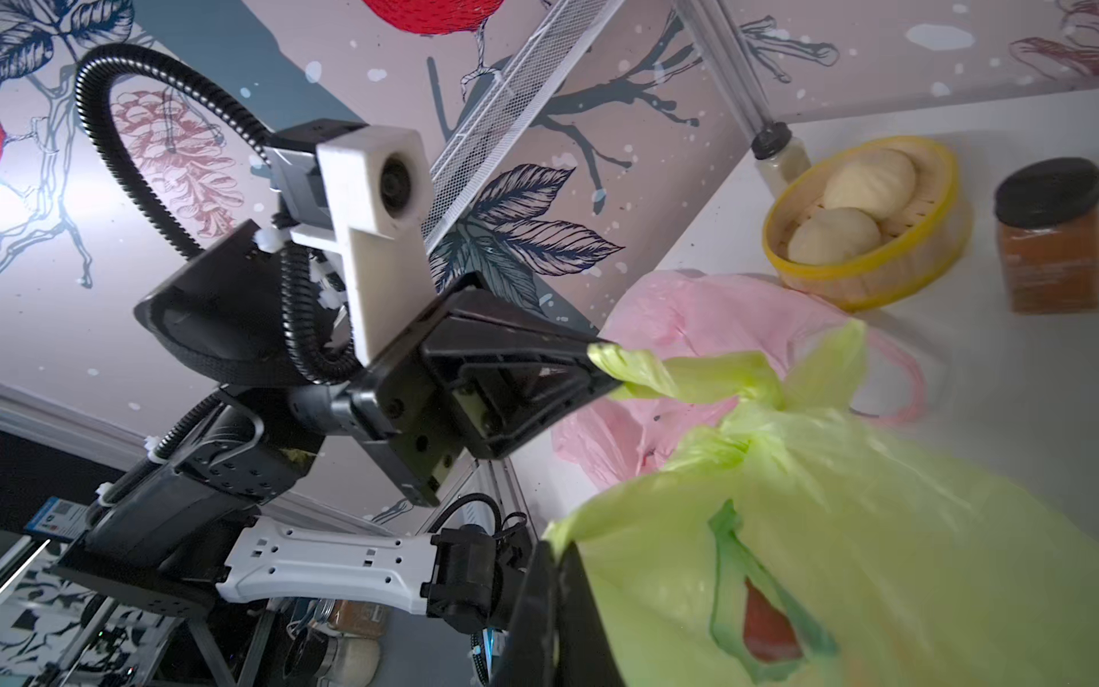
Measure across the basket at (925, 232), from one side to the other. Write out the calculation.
Actual size ≈ 16.5 cm
Opposite edges: (840, 153), (896, 300)
Apparent size = √((896 − 840)² + (300 − 153)²) = 157 px
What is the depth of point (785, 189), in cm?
46.1
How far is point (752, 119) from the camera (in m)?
0.701
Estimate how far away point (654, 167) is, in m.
0.692
